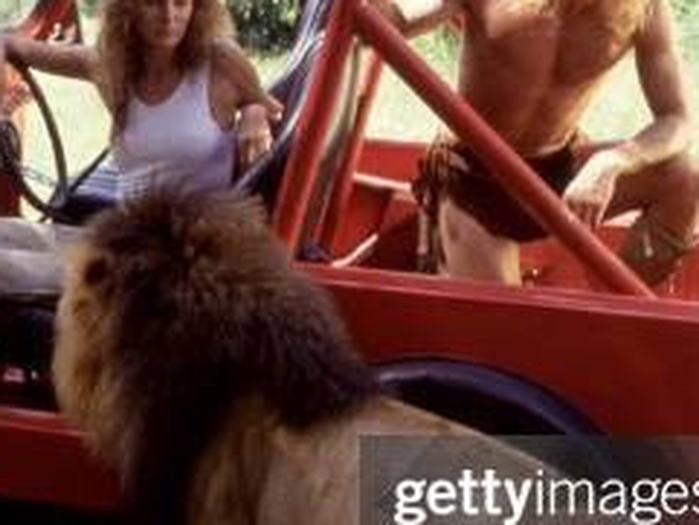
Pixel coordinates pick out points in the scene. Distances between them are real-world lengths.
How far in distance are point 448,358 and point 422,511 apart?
2.16 ft

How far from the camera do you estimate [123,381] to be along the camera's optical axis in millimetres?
3065

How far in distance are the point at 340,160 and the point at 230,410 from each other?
1.07m

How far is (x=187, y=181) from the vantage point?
330 cm

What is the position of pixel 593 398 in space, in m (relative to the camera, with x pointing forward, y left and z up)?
(3.29, -0.47, -0.26)

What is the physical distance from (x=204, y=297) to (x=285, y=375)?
0.22m

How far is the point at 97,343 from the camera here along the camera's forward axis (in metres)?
3.12

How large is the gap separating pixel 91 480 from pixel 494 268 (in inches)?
39.7

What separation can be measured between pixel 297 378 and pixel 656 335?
28.6 inches

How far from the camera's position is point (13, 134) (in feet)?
13.5

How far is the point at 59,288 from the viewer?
3.58 meters

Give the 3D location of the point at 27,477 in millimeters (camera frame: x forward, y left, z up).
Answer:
(3490, 676, -451)

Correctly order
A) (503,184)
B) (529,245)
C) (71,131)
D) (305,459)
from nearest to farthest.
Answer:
(305,459) → (503,184) → (529,245) → (71,131)

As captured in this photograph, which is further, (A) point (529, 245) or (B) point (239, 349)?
(A) point (529, 245)

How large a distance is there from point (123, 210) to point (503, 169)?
757 mm

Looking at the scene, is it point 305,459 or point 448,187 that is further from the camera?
point 448,187

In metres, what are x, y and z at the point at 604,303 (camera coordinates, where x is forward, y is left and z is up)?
(3.25, -0.48, -0.08)

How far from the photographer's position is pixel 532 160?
3.98m

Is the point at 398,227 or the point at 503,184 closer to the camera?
the point at 503,184

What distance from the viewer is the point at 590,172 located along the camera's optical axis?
353cm

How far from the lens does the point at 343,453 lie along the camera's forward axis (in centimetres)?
286

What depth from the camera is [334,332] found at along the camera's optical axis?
3.03 m

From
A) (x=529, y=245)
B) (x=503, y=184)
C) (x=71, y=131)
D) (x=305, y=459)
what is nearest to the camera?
(x=305, y=459)
